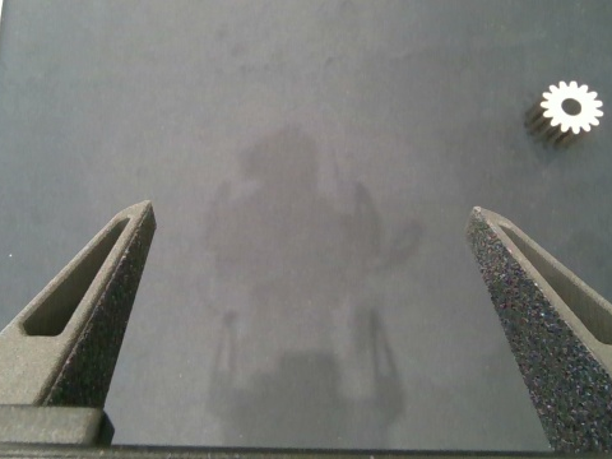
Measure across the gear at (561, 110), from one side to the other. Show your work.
Actual size: about 3.9 cm
Edges: (544, 93), (583, 131)
Size in pixels = sqrt((583 - 544)^2 + (131 - 93)^2) = 54 px
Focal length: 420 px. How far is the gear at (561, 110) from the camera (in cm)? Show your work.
Distance from the camera = focal length * actual size / size in pixels = 420 * 3.9 / 54 = 30.3 cm
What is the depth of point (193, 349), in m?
0.30
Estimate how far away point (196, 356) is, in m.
0.30
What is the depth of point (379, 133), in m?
0.33
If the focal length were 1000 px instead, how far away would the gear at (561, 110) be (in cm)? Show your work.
Distance from the camera = focal length * actual size / size in pixels = 1000 * 3.9 / 54 = 72.2 cm
